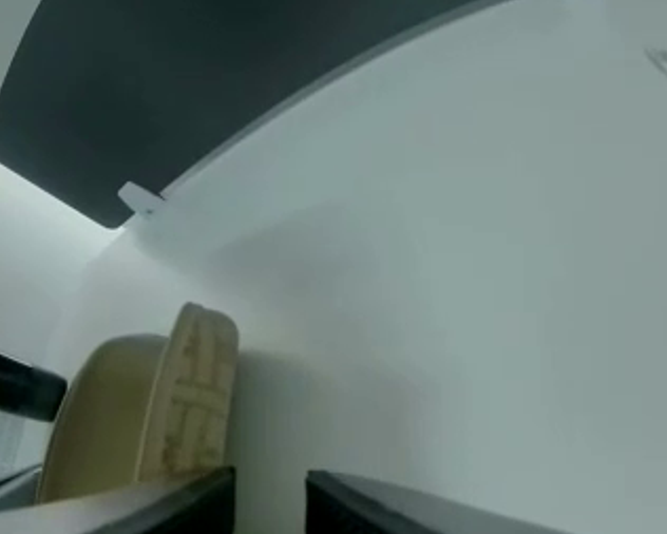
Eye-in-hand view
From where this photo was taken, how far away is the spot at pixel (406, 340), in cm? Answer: 14.5 cm
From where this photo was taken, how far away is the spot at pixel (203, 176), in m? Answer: 0.363 m
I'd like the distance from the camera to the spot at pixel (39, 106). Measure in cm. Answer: 25.7 cm
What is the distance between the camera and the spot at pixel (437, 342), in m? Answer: 0.138 m
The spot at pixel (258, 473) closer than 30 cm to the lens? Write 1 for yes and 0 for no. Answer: 1
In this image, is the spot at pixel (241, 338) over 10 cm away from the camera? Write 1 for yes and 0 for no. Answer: 1
